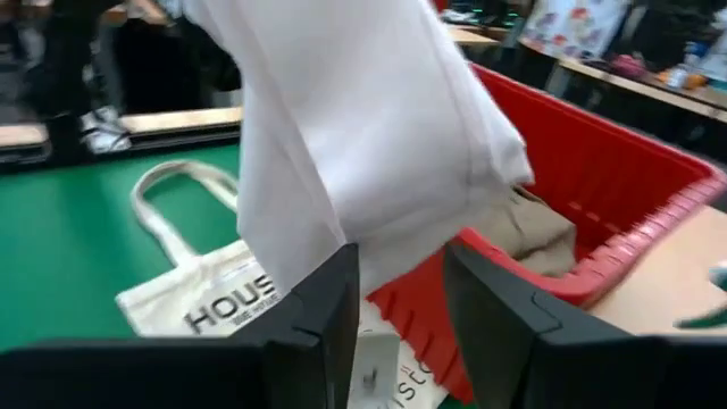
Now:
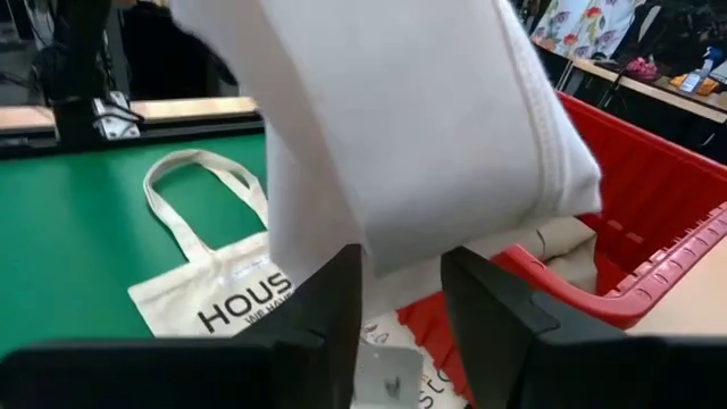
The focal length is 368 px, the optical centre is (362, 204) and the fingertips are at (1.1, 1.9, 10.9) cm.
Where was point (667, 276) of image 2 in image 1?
[621, 258]
